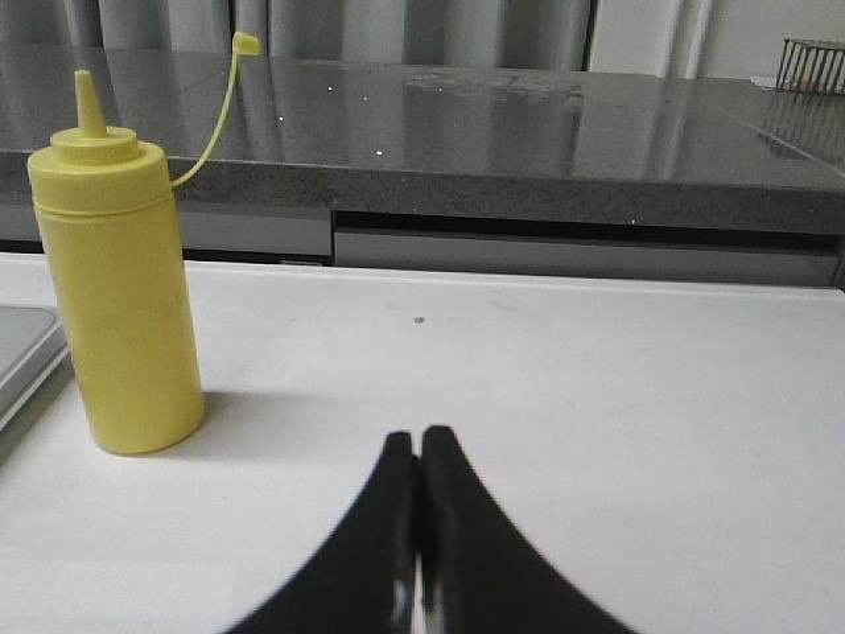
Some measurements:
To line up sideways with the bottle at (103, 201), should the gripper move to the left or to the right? left
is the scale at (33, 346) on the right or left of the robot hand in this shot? left
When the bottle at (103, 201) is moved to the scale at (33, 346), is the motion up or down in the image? down
